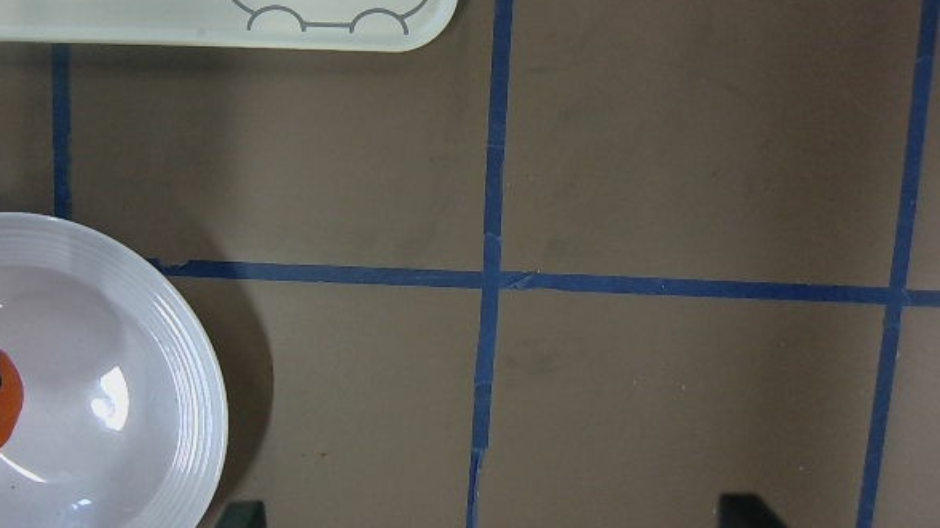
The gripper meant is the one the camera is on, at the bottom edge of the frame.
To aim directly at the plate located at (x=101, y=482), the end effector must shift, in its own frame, down.
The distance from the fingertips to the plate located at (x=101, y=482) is 35.4 cm.
